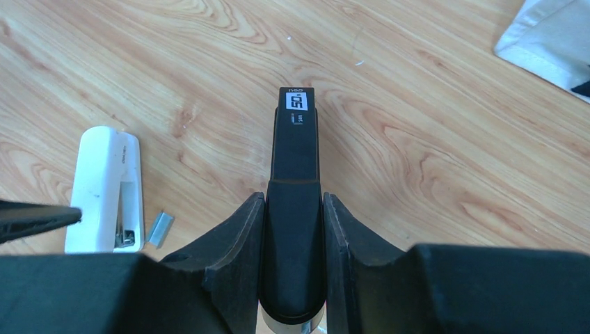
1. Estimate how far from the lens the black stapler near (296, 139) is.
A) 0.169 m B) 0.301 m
A) 0.169 m
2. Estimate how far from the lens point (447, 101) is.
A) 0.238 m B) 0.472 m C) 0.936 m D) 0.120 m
A) 0.238 m
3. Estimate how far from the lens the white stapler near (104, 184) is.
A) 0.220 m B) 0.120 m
A) 0.220 m
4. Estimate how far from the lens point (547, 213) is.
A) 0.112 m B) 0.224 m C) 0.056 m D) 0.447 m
B) 0.224 m
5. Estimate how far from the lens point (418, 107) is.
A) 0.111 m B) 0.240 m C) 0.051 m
B) 0.240 m
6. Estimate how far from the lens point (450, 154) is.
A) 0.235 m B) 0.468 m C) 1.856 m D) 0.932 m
A) 0.235 m
